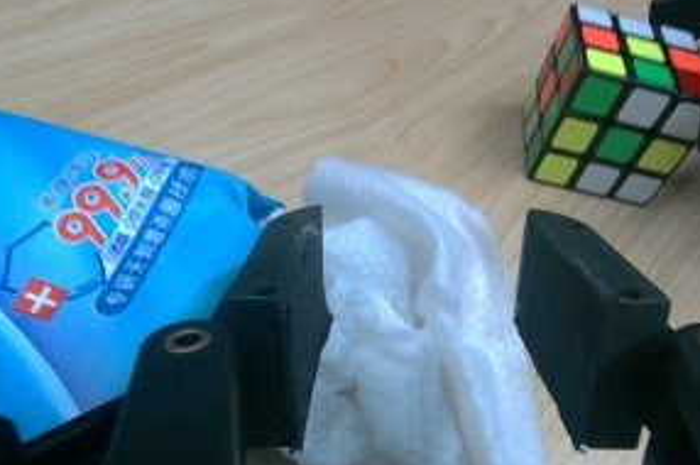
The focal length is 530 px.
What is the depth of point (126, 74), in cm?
23.4
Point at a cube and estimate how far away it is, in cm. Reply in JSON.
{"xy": [625, 84], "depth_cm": 19.3}
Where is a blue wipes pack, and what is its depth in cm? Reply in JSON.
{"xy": [52, 241], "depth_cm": 9.9}
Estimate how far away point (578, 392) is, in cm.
7.9
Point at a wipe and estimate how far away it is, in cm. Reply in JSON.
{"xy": [422, 412], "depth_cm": 9.6}
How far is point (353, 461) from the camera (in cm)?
11.1
